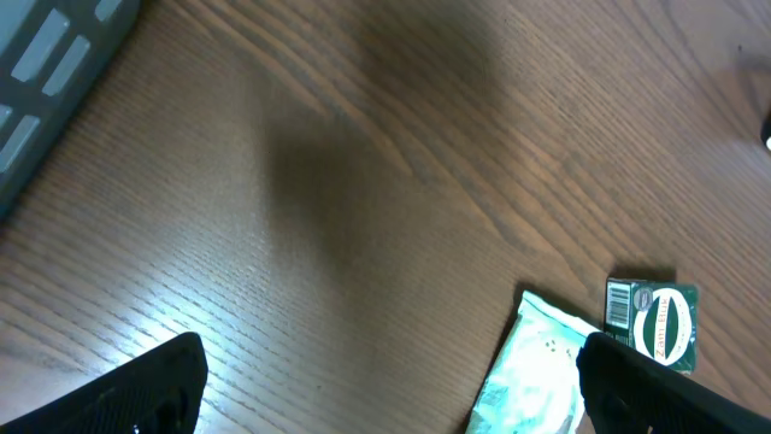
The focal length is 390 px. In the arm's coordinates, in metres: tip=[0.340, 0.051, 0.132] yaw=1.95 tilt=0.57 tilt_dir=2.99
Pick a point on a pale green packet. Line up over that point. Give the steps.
Pale green packet: pixel (528, 402)
Going straight down, the gripper lands at: (313, 280)
Gap right in the image ≈ 0.128 m
Gap up in the image ≈ -0.075 m
Image right, in the arm's axes = (cos(yaw), sin(yaw)) = (cos(1.95), sin(1.95)) = (-0.370, 0.929)
Image up, in the arm's axes = (-sin(yaw), cos(yaw)) = (-0.929, -0.370)
Move = gap right × image right + gap up × image up = 0.128 × (-0.370, 0.929) + (-0.075) × (-0.929, -0.370) = (0.022, 0.147) m
New position = tip + move = (0.340, 0.051) + (0.022, 0.147) = (0.362, 0.198) m
Distance to move = √(0.022² + 0.147²) = 0.149 m
Lined up already (within 0.02 m)? 0.149 ≥ 0.02, so no
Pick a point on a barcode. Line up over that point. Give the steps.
Barcode: pixel (617, 312)
Going straight down, the gripper lands at: (313, 280)
Gap right in the image ≈ 0.215 m
Gap up in the image ≈ -0.029 m
Image right, in the arm's axes = (cos(yaw), sin(yaw)) = (cos(1.95), sin(1.95)) = (-0.370, 0.929)
Image up, in the arm's axes = (-sin(yaw), cos(yaw)) = (-0.929, -0.370)
Move = gap right × image right + gap up × image up = 0.215 × (-0.370, 0.929) + (-0.029) × (-0.929, -0.370) = (-0.053, 0.210) m
New position = tip + move = (0.340, 0.051) + (-0.053, 0.210) = (0.287, 0.261) m
Distance to move = √((-0.053)² + 0.210²) = 0.217 m
Lined up already (within 0.02 m)? 0.217 ≥ 0.02, so no
